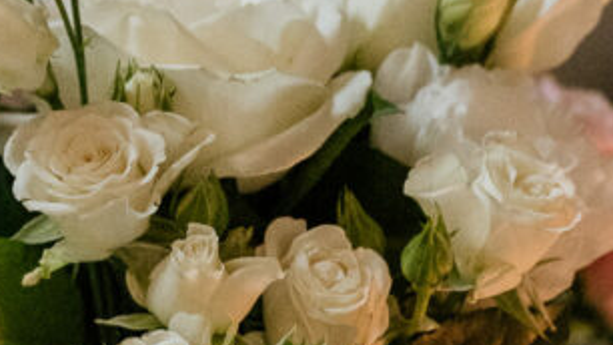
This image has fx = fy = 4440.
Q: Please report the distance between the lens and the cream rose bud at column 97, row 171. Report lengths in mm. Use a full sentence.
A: The depth of the cream rose bud at column 97, row 171 is 890 millimeters.
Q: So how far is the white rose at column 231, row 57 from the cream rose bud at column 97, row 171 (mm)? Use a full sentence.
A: distance from the white rose at column 231, row 57 to the cream rose bud at column 97, row 171 is roughly 43 millimeters
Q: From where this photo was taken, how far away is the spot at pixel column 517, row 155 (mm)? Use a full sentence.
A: The depth of the spot at pixel column 517, row 155 is 911 millimeters.
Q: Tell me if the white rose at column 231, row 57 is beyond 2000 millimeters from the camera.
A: Nope.
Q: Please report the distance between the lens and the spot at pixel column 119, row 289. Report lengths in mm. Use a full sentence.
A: The distance between the lens and the spot at pixel column 119, row 289 is 937 millimeters.
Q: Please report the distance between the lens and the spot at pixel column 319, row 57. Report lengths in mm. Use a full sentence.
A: The spot at pixel column 319, row 57 has a depth from the camera of 922 millimeters.
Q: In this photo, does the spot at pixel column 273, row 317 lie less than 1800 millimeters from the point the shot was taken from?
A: Yep.
